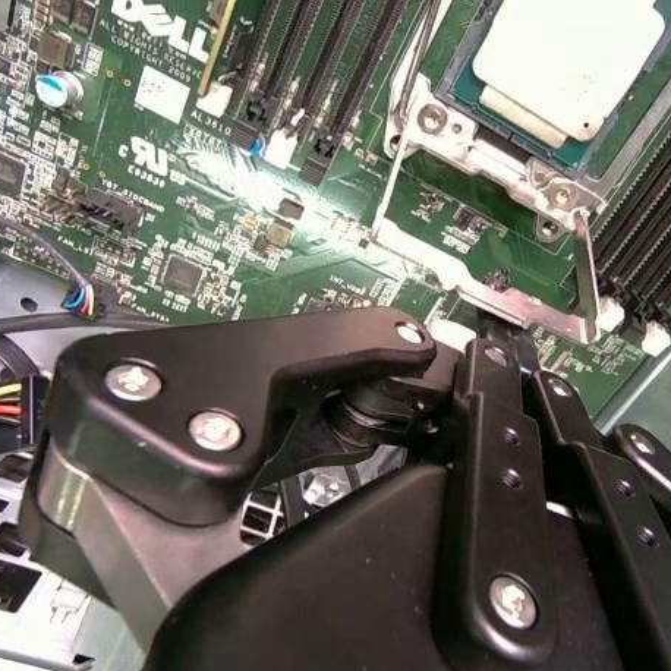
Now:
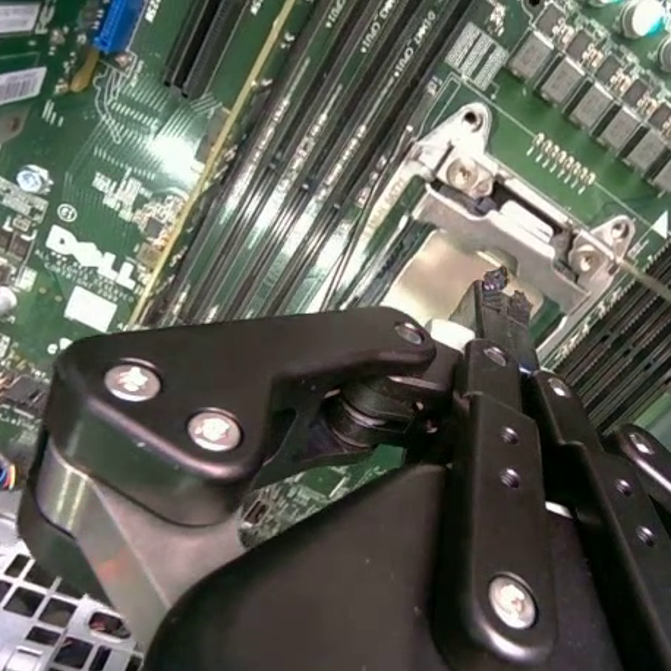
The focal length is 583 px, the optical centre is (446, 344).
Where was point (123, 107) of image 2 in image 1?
out of view
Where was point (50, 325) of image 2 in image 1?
[120, 120]
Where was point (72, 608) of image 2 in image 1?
hidden
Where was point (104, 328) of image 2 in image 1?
[178, 119]
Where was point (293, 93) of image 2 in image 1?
out of view
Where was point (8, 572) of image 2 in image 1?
hidden
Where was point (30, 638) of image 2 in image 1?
hidden
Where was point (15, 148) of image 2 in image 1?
out of view
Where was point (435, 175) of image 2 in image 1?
out of view
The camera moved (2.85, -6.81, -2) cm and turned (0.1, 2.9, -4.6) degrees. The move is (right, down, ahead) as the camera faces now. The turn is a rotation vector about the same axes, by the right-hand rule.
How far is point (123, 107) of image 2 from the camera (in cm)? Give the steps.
Match in image 1: out of view, so can't triangulate
Depth by eye ≈ 15.3 cm
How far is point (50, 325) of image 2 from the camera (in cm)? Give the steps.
Match in image 1: (120, 120)
Lens distortion: small
Without the rotation = (120, 120) rotated by (-0.1, -2.9, 4.6) degrees = (100, 87)
Parallax in y = 87 − 325 = -238 px
Pixels from centre = 87 − 344 = -257 px
Depth = (focal length × move down − pixels from centre × move ahead) ÷ parallax = (583 × (-6.81) − (-257) × (-2)) ÷ (-238) = (-3970.23 − 514) ÷ (-238) = -4484.23 ÷ (-238) = 18.8 cm
